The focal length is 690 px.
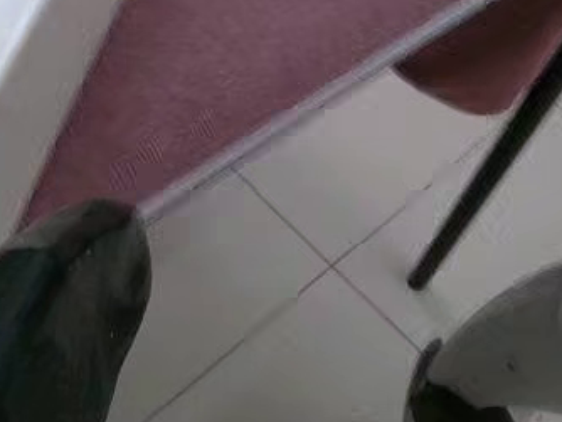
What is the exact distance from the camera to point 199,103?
0.733 ft

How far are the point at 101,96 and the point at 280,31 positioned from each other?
0.222 ft

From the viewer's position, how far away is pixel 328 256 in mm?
1065

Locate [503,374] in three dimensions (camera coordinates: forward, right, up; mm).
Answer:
(433, 140, -102)

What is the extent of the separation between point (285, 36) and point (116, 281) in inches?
6.63

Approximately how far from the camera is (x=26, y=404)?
66mm

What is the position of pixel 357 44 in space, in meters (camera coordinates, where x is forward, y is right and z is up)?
(0.243, 0.028, 0.060)

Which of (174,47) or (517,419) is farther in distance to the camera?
(517,419)

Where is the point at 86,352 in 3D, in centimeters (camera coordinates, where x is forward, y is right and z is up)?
(8.1, -2.2, -1.6)

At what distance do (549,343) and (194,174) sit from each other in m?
0.255

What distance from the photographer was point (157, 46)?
0.765 feet

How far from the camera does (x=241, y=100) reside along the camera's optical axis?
0.740 ft

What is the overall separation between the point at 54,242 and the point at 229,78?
158 millimetres

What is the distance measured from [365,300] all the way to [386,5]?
0.810 m

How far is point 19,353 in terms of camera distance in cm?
6.6

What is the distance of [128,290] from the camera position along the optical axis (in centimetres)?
9.8

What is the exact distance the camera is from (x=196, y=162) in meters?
0.213

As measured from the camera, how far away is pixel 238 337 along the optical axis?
3.236ft

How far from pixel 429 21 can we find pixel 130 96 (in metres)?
0.115
